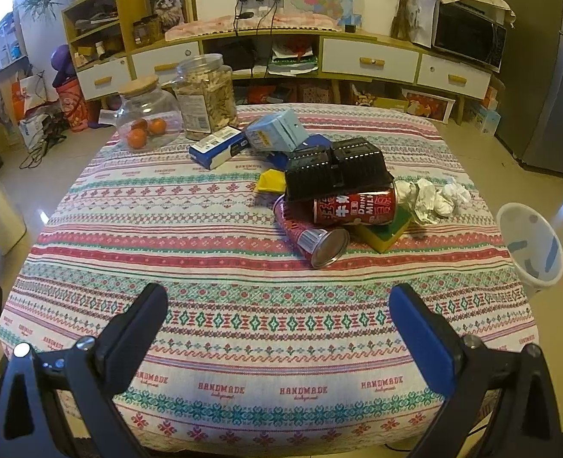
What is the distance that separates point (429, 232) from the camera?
30.8 centimetres

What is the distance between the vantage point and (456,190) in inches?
12.07

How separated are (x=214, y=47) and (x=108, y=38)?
2.036ft

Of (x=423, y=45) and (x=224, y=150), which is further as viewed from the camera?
(x=423, y=45)

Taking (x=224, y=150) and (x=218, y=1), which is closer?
(x=224, y=150)

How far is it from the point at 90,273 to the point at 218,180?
0.731 feet

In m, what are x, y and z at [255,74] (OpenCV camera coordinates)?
(-0.112, -0.673, 1.014)

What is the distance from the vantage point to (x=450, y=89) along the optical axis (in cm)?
100.8

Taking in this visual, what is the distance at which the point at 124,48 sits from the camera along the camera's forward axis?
92.9cm

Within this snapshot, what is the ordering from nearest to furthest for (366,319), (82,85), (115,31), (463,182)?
1. (366,319)
2. (463,182)
3. (115,31)
4. (82,85)

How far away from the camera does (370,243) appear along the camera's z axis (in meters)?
0.292

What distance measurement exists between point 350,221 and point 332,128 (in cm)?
28.3

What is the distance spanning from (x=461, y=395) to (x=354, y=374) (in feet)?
0.581

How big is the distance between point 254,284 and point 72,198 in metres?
0.385

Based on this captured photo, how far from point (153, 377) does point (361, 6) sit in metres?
1.566

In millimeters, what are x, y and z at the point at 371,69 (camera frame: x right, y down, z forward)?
(417, -721, 999)

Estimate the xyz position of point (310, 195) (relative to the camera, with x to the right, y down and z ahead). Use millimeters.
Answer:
(28, -33, 255)

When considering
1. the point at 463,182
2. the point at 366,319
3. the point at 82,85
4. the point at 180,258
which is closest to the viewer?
the point at 366,319

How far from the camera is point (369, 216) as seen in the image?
9.97 inches

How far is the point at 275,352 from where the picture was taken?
0.724 ft

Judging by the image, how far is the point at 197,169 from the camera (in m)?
0.392

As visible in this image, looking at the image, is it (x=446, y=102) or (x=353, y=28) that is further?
(x=446, y=102)

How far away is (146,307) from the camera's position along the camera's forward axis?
0.291ft
